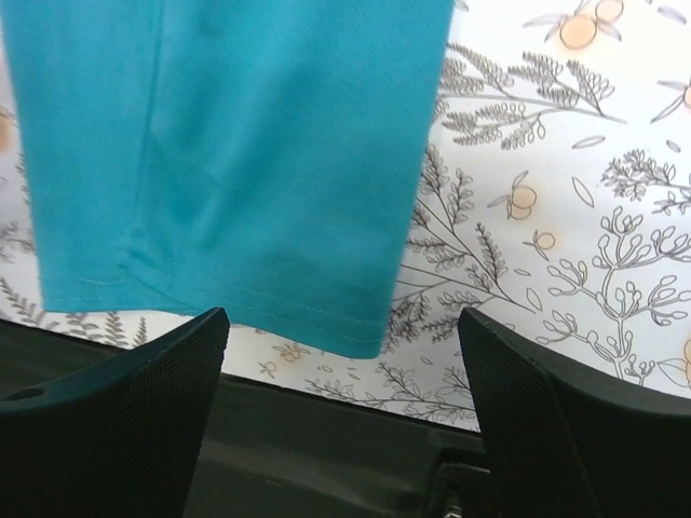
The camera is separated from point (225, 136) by 18cm.
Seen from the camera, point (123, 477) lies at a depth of 8cm.
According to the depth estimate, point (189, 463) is 11cm from the camera.
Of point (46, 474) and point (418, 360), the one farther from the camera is point (418, 360).
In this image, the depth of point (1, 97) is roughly 21cm.
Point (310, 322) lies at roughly 19cm from the camera.
